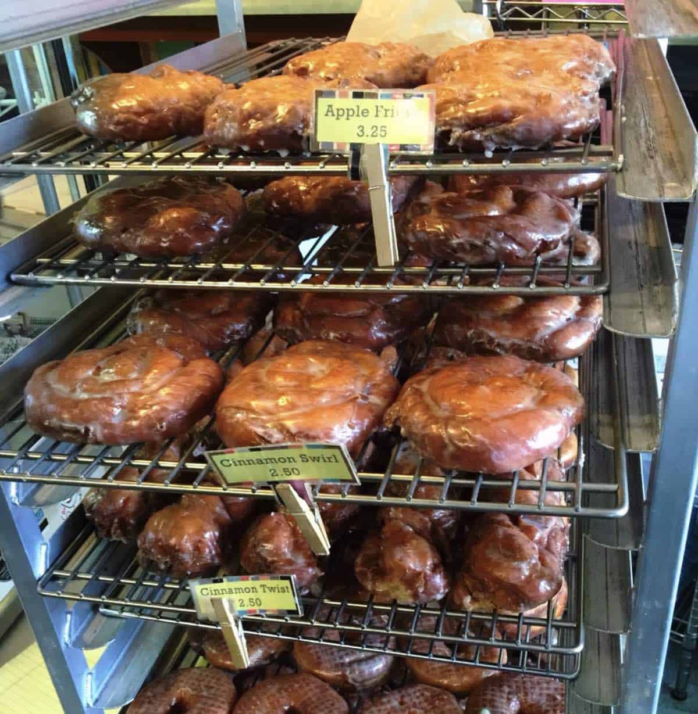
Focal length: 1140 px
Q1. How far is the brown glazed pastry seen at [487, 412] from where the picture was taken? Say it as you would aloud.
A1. Seventy-five centimetres

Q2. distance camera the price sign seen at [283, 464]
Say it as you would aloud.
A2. Seventy-four centimetres

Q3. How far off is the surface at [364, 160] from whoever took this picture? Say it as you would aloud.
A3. Seventy-two centimetres

